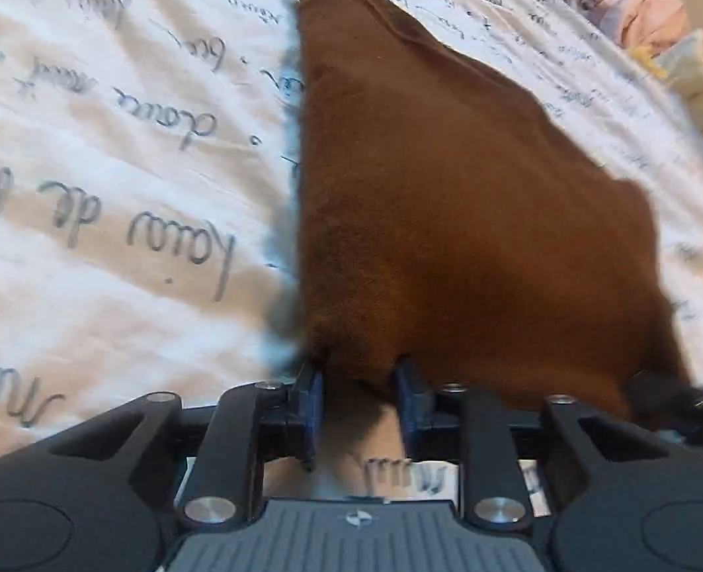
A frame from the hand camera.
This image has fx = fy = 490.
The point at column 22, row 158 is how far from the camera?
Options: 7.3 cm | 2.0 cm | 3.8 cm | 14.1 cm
14.1 cm
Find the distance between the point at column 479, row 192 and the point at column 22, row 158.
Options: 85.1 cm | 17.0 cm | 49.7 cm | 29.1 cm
17.0 cm
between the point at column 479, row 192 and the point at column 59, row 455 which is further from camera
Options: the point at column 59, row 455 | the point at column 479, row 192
the point at column 479, row 192
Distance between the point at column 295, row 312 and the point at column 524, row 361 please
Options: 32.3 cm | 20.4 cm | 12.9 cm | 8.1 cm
8.1 cm
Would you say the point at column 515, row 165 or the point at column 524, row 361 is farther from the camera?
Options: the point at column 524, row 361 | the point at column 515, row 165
the point at column 515, row 165
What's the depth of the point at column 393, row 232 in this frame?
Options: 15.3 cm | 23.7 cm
15.3 cm
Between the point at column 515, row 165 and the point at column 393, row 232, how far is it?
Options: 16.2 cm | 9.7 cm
9.7 cm
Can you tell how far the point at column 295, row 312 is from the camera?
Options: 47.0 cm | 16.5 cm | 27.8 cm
16.5 cm
